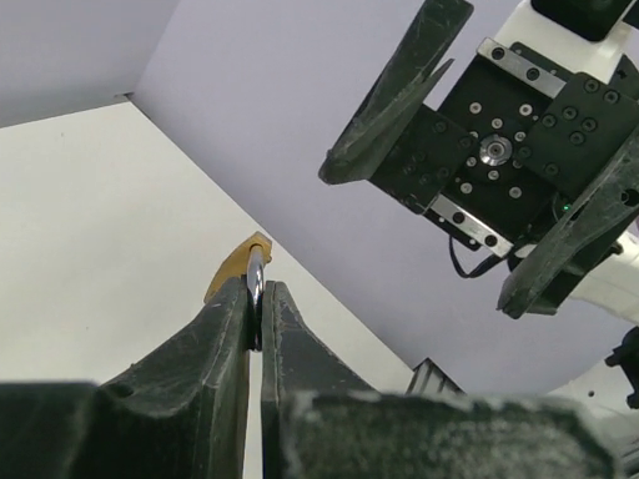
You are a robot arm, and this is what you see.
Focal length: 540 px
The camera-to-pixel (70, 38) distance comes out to 76.6cm.
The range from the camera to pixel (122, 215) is 76.2cm.
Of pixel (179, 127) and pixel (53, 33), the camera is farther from pixel (179, 127).
